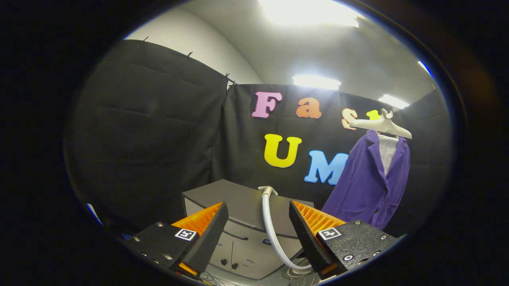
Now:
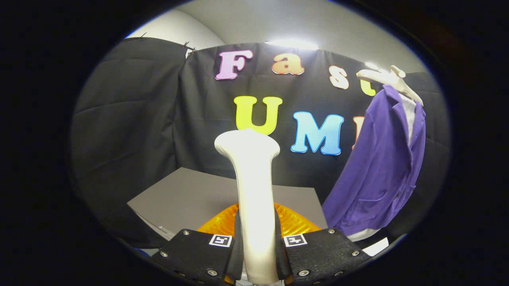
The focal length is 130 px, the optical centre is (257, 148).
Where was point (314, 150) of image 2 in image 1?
[322, 181]
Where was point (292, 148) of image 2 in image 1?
[305, 178]
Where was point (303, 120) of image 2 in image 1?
[316, 157]
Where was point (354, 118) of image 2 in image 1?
hidden
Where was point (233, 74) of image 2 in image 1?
[265, 113]
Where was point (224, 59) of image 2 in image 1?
[259, 98]
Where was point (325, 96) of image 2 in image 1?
[336, 137]
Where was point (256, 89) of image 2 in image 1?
[283, 129]
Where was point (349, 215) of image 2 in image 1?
hidden
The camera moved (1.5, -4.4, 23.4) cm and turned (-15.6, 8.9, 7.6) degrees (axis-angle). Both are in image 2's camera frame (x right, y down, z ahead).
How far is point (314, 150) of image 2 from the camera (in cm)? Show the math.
In image 1: (322, 181)
Lens distortion: too large to triangulate
Depth ≈ 83.6 cm
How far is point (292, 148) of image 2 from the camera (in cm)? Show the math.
In image 1: (305, 178)
Lens distortion: too large to triangulate
Depth ≈ 86.2 cm
